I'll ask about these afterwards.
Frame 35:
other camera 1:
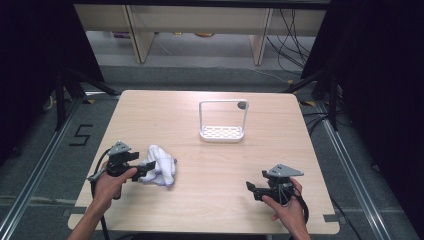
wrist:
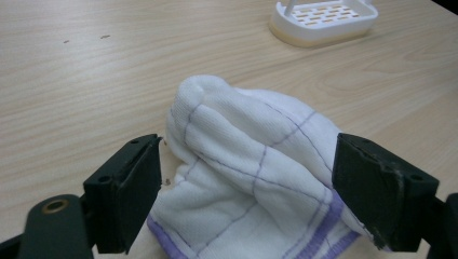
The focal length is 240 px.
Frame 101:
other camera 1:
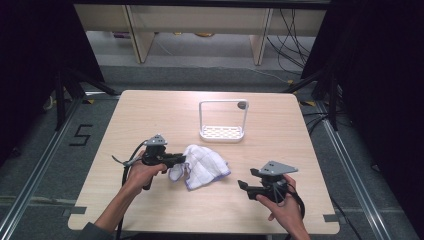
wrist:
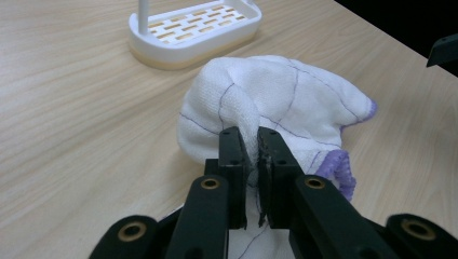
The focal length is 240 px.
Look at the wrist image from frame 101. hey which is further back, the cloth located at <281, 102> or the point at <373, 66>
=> The point at <373, 66>
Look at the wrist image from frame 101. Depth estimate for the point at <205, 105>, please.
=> 4.5 inches
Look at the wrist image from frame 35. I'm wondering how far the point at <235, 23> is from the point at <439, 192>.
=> 10.1 inches
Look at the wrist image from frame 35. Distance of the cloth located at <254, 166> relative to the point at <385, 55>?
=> 11.5 inches
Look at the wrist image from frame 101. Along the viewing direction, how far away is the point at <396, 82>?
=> 13.0 inches
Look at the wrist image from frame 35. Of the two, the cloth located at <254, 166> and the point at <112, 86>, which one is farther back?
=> The point at <112, 86>
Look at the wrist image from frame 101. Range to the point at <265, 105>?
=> 5.2 inches
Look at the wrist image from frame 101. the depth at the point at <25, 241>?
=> 4.6 inches
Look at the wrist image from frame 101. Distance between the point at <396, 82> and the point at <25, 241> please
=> 16.5 inches
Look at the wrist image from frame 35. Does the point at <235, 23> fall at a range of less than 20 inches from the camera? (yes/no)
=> Yes
